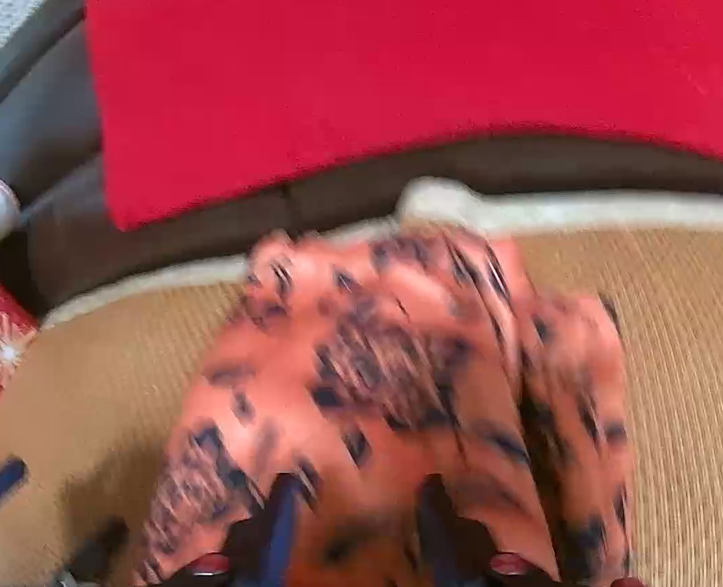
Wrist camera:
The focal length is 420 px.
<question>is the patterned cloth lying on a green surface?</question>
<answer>no, the surface under it is tan.</answer>
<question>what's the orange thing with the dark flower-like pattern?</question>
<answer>a piece of patterned fabric, maybe clothing</answer>
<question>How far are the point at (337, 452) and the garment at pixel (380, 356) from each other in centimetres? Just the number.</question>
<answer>4.6</answer>
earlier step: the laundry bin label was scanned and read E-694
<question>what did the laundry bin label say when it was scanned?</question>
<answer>E-694</answer>
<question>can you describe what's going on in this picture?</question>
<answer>a crumpled orange cloth with dark floral patches sits on a tan, ribbed surface with a pale edge, right by the gripper. behind it there's a bright red sheet of material over something dark, and a bit of red with a white snowflake-like design shows at the left edge. the picture is a little blurry.</answer>
